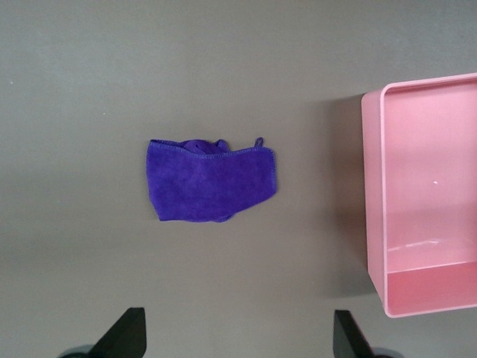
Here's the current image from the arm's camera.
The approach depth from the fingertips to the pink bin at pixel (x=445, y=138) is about 33 cm.
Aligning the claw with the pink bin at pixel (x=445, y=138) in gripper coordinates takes 29 cm right and 11 cm up.
